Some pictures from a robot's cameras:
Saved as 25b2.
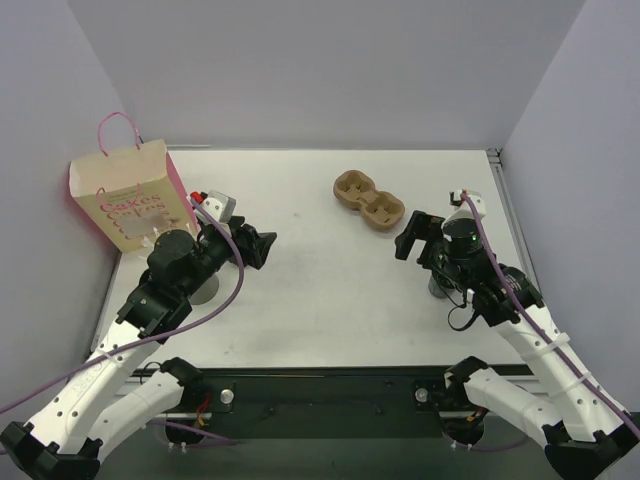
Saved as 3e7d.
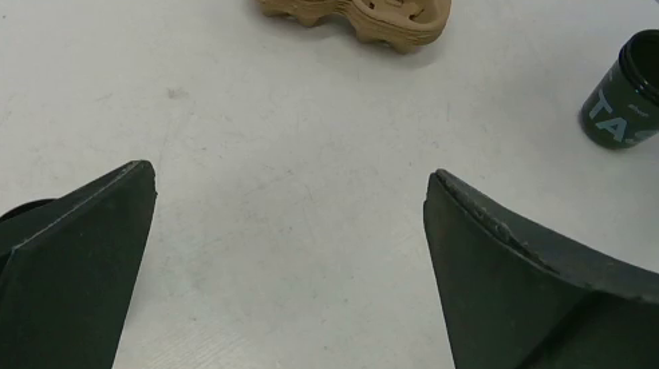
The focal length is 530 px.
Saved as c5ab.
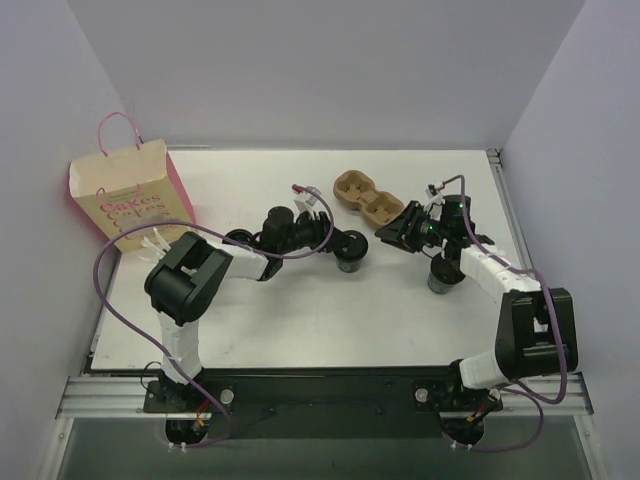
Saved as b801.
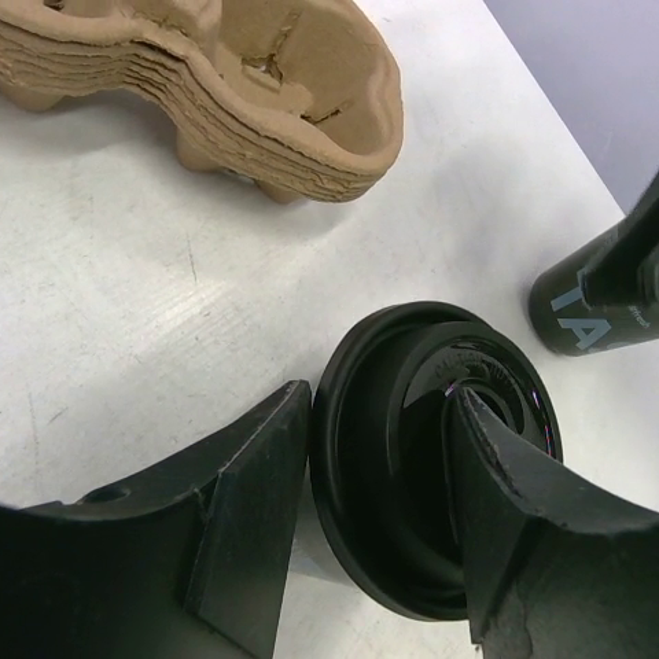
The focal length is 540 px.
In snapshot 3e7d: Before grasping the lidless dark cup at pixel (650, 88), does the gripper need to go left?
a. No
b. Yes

a

